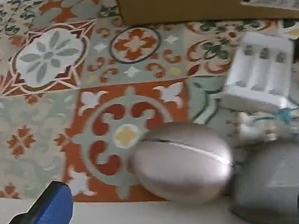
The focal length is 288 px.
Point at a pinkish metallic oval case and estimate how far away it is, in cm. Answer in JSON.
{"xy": [183, 168], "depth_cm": 16.0}
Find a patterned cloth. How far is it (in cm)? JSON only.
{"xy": [2, 86], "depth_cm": 24.9}
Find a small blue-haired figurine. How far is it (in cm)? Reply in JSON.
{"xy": [274, 121], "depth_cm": 17.9}
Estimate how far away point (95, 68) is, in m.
0.25
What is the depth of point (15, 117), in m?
0.22
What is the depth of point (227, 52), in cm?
24.8
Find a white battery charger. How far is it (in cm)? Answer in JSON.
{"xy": [261, 72], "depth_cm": 22.3}
